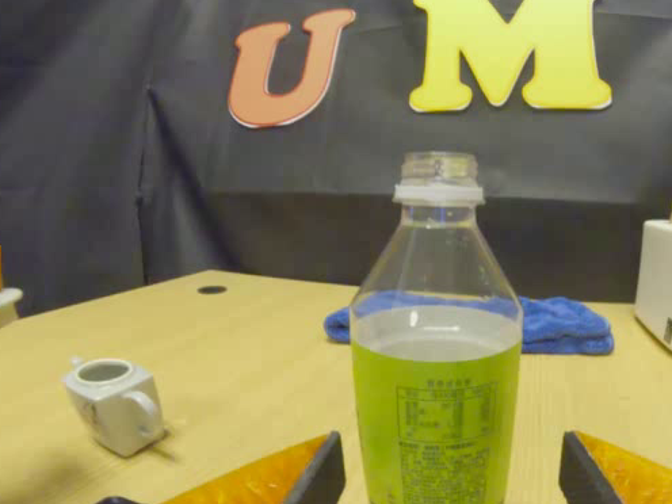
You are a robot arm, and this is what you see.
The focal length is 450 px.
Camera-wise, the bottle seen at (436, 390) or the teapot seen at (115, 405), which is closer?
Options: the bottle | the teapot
the bottle
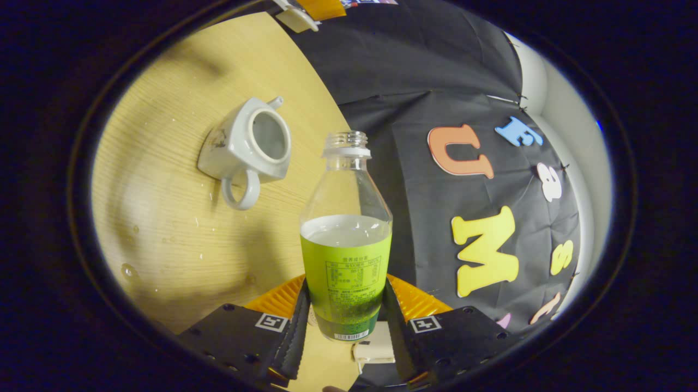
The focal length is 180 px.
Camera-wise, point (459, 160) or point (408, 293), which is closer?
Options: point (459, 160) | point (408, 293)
point (408, 293)
